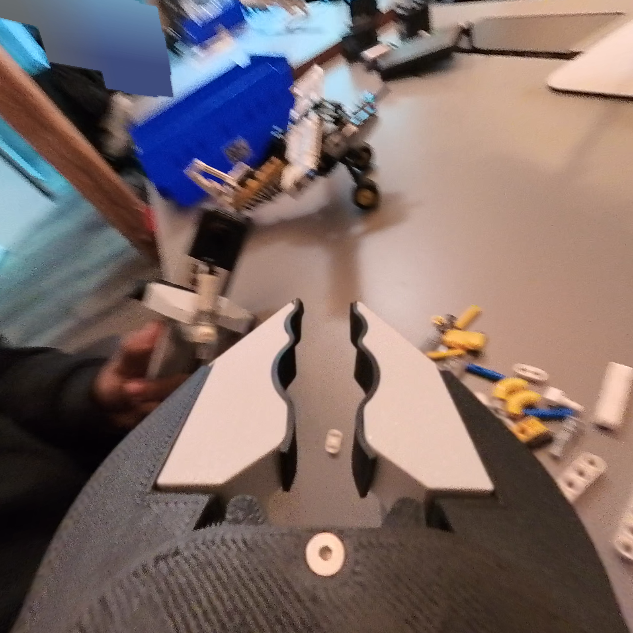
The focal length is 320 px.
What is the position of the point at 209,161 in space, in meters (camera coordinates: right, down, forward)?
(-0.174, -0.252, 0.549)

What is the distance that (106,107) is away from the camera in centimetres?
204.9

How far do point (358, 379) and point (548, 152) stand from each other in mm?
342

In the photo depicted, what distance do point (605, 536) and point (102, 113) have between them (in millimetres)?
2725

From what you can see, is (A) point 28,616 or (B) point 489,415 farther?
(B) point 489,415

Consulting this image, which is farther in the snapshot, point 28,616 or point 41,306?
point 41,306

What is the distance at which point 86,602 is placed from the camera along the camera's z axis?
47 millimetres

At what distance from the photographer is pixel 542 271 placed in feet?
0.77

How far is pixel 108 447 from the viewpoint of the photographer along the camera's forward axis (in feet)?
0.98

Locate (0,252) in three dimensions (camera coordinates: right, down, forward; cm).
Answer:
(-340.1, -66.9, 364.0)

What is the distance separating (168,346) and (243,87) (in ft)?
1.56

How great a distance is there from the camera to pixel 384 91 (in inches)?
14.93

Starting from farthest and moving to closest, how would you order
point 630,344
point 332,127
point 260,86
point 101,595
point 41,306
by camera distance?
point 41,306
point 260,86
point 332,127
point 630,344
point 101,595

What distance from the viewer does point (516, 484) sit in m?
0.06

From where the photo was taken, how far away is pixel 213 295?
0.579 feet

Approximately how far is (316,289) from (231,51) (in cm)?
142.8

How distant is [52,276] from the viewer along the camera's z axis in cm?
269.7

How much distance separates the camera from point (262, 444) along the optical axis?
7.0 centimetres

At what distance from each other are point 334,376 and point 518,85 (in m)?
0.44

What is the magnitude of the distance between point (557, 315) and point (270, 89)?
1.731 feet

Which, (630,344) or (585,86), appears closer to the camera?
(630,344)

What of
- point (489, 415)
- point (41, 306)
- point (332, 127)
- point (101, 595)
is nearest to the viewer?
point (101, 595)

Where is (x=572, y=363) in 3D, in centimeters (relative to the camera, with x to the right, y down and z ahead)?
(15.7, 3.0, 18.8)
